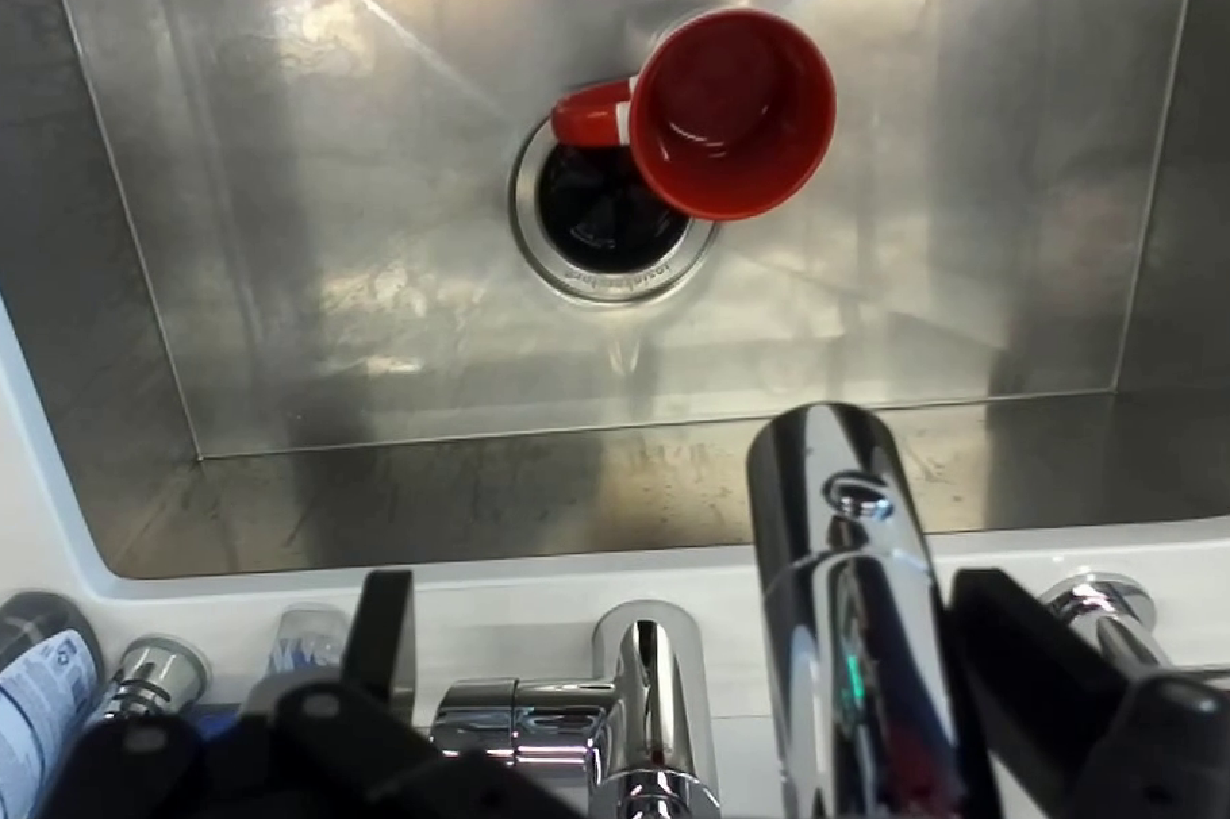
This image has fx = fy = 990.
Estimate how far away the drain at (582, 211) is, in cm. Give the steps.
Actual size: about 11.5 cm
Edges: (520, 158), (671, 287)
Size in pixels = sqrt((671 - 520)^2 + (287 - 158)^2) = 199 px
Depth = focal length * actual size / size in pixels = 990 * 11.5 / 199 = 57.2 cm
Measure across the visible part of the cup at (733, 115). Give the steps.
Actual size: about 9.3 cm
Edges: (636, 60), (818, 164)
Size in pixels = sqrt((818 - 636)^2 + (164 - 60)^2) = 210 px
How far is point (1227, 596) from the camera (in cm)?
46.6
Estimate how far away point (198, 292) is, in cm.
60.2
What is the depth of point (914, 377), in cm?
60.0
